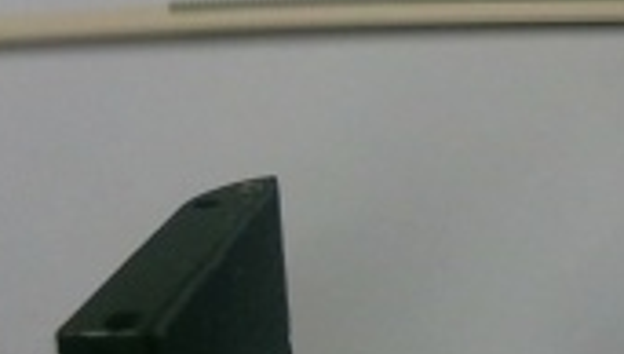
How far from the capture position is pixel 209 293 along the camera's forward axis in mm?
81

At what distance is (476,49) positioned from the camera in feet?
0.780

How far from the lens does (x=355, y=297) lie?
0.188 metres

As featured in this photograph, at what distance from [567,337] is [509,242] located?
1.15 inches

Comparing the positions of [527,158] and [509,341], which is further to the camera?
[527,158]

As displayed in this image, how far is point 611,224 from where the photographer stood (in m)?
0.188

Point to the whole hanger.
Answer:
[443,12]

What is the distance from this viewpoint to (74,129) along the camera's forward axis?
0.243m

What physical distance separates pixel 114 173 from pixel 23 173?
25 millimetres

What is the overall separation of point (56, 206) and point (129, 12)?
8.0 centimetres

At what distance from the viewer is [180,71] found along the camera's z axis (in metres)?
0.253

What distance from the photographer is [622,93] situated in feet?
0.707

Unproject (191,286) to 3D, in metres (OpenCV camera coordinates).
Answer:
(-0.011, 0.010, 0.078)

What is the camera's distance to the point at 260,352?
94 millimetres

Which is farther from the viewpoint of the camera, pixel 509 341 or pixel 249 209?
pixel 509 341

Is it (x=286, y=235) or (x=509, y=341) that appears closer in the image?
(x=509, y=341)

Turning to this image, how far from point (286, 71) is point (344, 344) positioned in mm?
96

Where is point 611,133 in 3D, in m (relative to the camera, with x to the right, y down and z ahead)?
(0.082, -0.012, 0.206)
